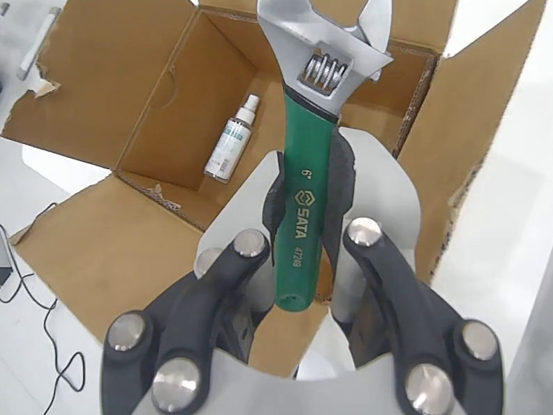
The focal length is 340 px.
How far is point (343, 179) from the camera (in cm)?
10.6
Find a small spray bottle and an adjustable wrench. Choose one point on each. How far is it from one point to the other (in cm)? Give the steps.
Small spray bottle: at (234, 138), depth ≈ 49.4 cm
Adjustable wrench: at (313, 130), depth ≈ 11.7 cm
Difference in the image plane ≈ 11.4 cm
Depth difference = 49.4 - 11.7 = 37.7 cm
Distance = √(difference in the image plane² + depth difference²) = √(11.4² + 37.7²) = 39.4 cm
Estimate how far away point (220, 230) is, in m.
0.094
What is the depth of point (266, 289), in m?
0.087
